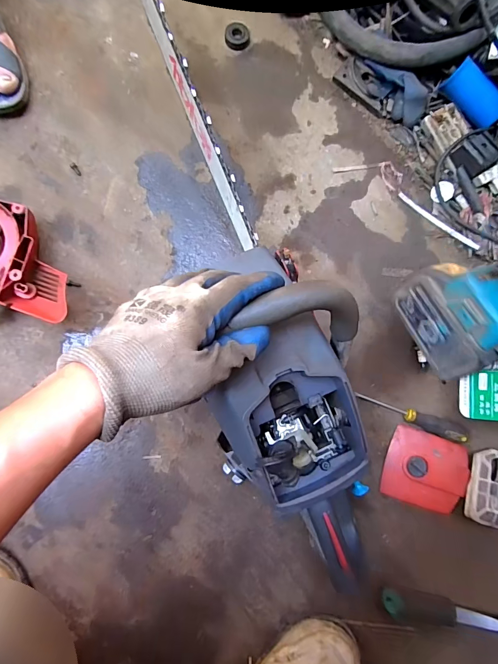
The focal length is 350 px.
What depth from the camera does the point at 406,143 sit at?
52.7 centimetres

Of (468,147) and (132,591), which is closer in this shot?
(132,591)

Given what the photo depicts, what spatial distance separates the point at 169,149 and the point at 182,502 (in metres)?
0.485

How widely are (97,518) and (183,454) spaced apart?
0.128 metres

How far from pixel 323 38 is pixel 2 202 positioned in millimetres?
512

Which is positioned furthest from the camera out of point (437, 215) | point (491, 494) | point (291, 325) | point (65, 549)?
point (437, 215)

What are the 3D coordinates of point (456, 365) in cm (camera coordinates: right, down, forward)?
(20.2, 3.2, 34.0)

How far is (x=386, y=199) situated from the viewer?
0.530 meters

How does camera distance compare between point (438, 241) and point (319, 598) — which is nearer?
point (319, 598)

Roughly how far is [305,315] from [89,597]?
0.437 metres

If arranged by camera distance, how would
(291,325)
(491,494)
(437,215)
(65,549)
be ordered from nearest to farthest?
(291,325)
(65,549)
(491,494)
(437,215)

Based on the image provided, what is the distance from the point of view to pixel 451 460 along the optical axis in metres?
0.498

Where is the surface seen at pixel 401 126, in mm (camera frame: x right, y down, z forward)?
(229, -309, 523)

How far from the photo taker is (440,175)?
521 millimetres

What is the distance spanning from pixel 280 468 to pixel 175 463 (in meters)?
0.229

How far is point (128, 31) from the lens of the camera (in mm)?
492

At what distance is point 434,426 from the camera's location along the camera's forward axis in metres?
0.497

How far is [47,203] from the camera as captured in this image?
472 mm

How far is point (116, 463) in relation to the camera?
452mm

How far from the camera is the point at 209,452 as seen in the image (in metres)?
0.475

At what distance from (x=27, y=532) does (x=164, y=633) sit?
213 millimetres

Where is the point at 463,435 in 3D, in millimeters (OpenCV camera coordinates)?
(302, 146, 492)

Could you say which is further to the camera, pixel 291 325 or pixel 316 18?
pixel 316 18
